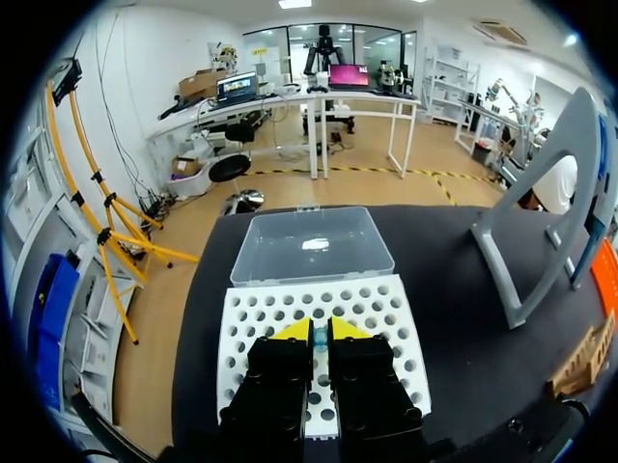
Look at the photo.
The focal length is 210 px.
The segment joining pixel (161, 174) and the white tip rack located at (387, 328) has a length of 247 cm.
The segment joining pixel (379, 216) and pixel (431, 123) has a length of 415 cm.
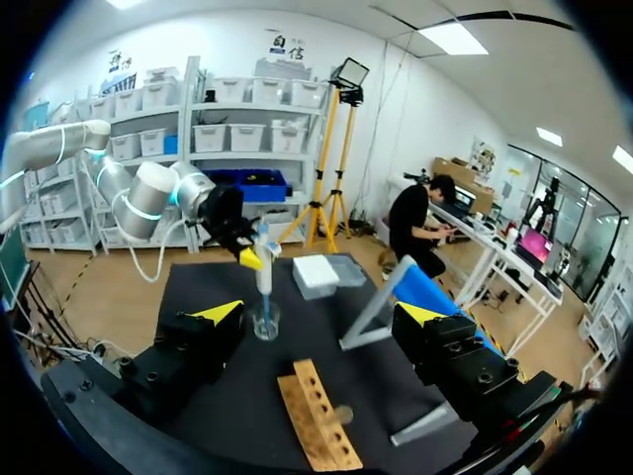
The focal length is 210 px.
The segment joining the pale box located at (318, 272) and pixel (295, 323) has a length of 17 cm.
The segment joining pixel (229, 80) and pixel (485, 237) has a length of 244 cm.
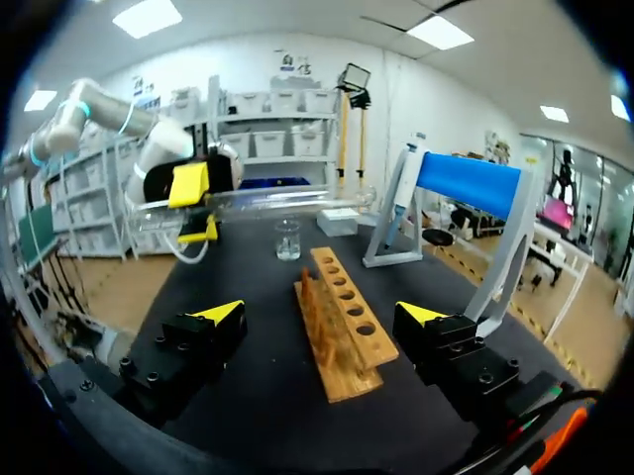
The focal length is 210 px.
The segment joining pixel (240, 141) and pixel (289, 72) has a length of 112 cm.
The segment joining the rack located at (342, 317) and pixel (336, 74) has a length of 269 cm.
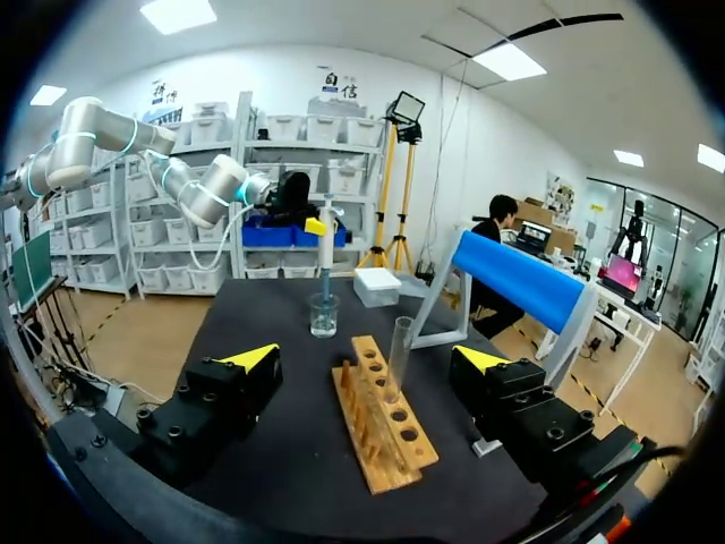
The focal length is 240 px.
The segment joining pixel (559, 217) and the test tube located at (400, 348) has a length of 494 cm.
The segment joining pixel (450, 425) and pixel (350, 268) has a length of 206 cm.
